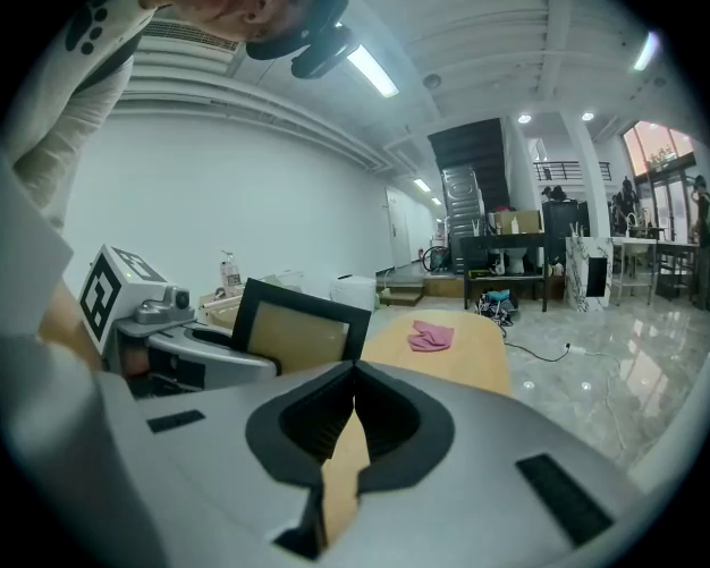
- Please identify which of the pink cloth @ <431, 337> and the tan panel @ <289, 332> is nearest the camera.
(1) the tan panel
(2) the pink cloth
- 1
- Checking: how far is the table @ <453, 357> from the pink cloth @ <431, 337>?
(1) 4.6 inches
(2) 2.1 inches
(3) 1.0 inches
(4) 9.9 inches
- 1
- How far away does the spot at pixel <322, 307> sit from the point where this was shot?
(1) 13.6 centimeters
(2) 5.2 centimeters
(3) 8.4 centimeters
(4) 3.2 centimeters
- 1
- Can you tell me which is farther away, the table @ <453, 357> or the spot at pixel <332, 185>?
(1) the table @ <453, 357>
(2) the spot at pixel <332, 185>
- 2
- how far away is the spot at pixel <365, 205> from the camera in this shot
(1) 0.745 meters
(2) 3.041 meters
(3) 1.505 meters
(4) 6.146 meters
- 2
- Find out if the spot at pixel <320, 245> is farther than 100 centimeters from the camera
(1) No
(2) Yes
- 2
